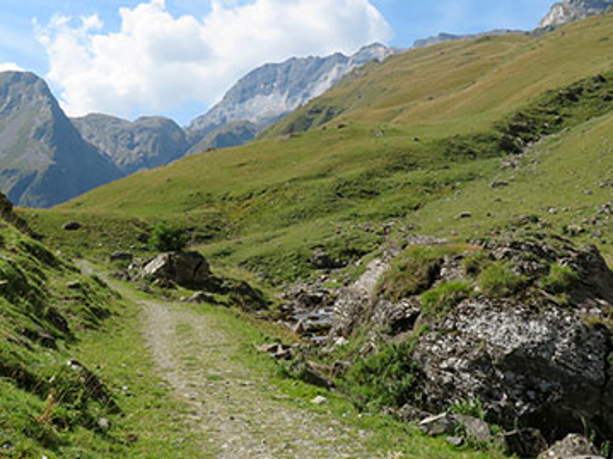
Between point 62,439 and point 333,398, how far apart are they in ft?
29.5

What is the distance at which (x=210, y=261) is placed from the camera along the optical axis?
220ft

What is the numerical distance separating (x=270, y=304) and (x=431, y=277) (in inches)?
1021

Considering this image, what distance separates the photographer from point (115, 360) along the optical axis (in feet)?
68.2

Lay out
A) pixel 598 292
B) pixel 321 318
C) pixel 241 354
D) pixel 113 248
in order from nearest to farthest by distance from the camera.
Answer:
pixel 598 292 < pixel 241 354 < pixel 321 318 < pixel 113 248

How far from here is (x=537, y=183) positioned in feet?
213

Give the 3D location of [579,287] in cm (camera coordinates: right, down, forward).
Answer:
(998, 210, 1841)

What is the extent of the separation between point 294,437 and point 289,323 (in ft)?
76.6

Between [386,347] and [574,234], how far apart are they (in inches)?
1290

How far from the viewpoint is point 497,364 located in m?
15.9

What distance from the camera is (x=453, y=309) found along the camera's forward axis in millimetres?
17967

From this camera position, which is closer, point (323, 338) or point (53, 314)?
point (53, 314)

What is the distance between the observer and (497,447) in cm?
1381

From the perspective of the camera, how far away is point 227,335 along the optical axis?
94.1 feet

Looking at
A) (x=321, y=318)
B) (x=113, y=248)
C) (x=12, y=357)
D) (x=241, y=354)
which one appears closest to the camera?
(x=12, y=357)

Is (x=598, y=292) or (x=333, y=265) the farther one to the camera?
(x=333, y=265)

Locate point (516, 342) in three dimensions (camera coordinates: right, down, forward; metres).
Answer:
(6.61, 3.52, 16.00)

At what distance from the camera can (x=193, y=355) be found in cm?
2354

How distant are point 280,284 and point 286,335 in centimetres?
2114

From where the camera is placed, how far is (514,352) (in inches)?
624

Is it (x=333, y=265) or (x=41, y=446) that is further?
(x=333, y=265)

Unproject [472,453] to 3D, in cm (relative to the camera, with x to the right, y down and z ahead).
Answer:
(433, 579, 1342)

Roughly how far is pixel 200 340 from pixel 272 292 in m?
23.8
